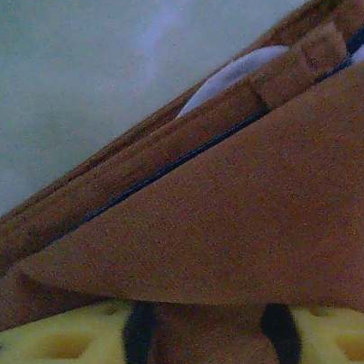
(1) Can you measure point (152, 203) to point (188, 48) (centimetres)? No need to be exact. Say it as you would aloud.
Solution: six centimetres
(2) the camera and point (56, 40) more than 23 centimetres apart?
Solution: no
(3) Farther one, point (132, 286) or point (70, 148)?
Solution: point (70, 148)
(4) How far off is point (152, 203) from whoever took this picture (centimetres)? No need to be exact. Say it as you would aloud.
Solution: eight centimetres
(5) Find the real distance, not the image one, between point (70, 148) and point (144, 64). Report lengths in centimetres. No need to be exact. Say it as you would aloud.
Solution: three centimetres
